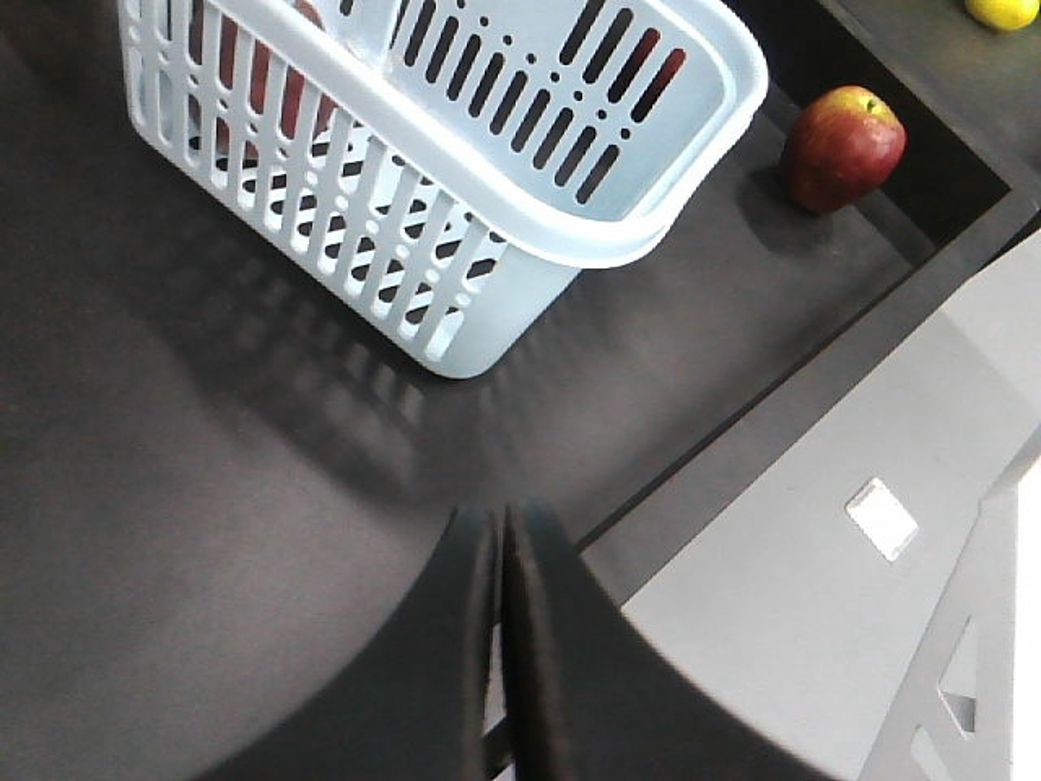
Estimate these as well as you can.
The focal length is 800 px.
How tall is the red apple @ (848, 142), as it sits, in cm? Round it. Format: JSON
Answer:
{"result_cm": 8}
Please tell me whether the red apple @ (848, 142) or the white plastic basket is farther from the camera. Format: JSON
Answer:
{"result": "red apple"}
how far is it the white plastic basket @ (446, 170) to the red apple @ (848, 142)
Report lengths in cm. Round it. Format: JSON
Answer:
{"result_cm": 37}
